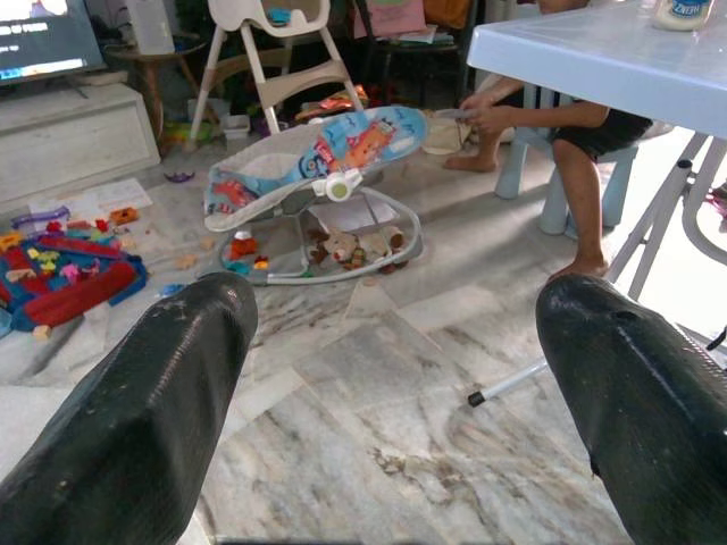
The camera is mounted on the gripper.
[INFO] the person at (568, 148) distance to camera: 127.3cm
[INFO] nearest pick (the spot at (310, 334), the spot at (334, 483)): The spot at (334, 483)
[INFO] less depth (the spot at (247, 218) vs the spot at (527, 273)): The spot at (247, 218)
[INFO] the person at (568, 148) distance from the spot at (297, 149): 79.1cm
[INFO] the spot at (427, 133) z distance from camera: 121.0cm
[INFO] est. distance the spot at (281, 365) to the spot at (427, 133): 69.5cm
